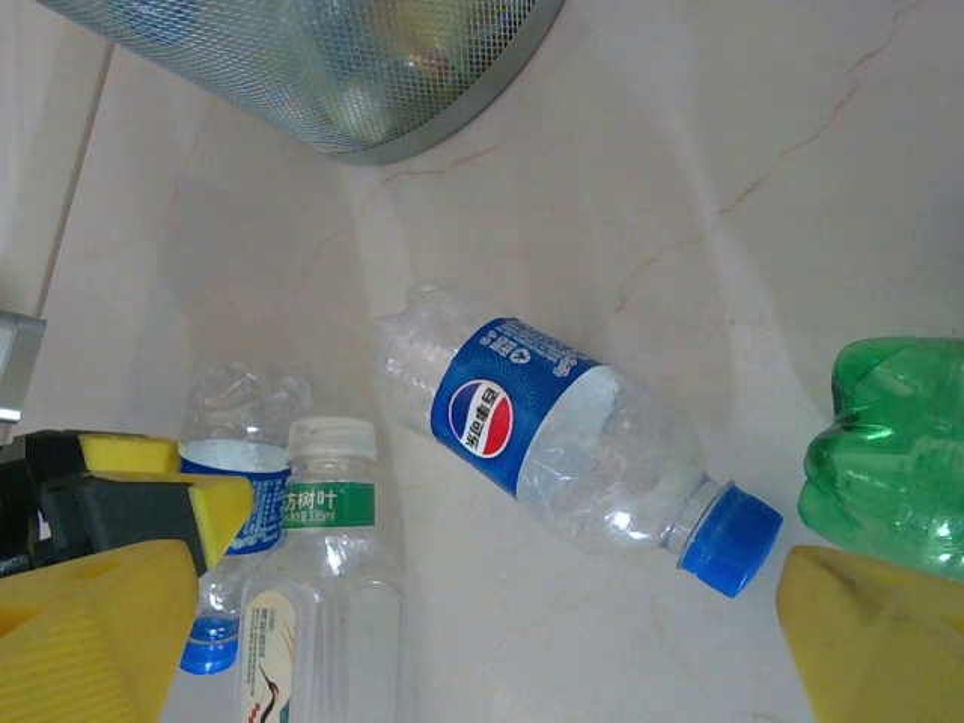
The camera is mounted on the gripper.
Question: If I tell someone standing where the camera is to look left of the blue-capped Pepsi bottle at (x=567, y=452) to find the green bottle at (x=896, y=452), is that correct advice?
Answer: No

Question: If someone meant to list the green bottle at (x=896, y=452) and the blue-capped Pepsi bottle at (x=567, y=452) from left to right but mistakenly went right to left, which would they name first, the green bottle at (x=896, y=452) or the blue-capped Pepsi bottle at (x=567, y=452)?
Answer: The green bottle

